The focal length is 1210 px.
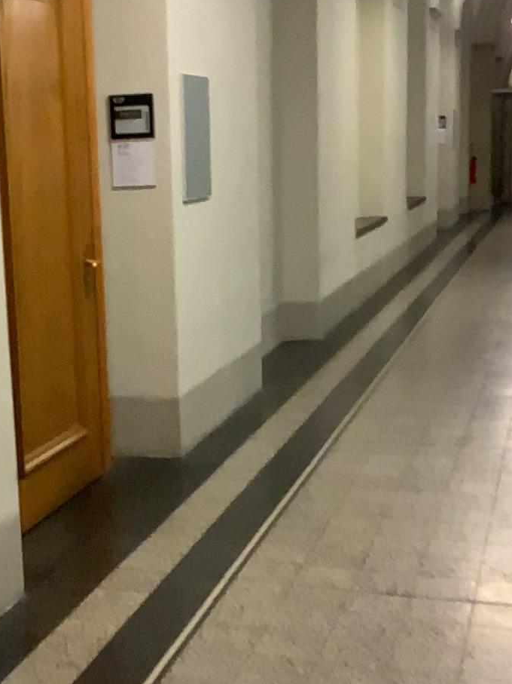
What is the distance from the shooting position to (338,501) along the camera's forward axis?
198 inches

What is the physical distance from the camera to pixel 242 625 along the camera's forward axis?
3831 mm

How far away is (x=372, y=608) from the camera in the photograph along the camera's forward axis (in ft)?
13.0

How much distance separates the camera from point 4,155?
4625 millimetres

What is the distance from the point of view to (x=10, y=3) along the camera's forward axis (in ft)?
15.1
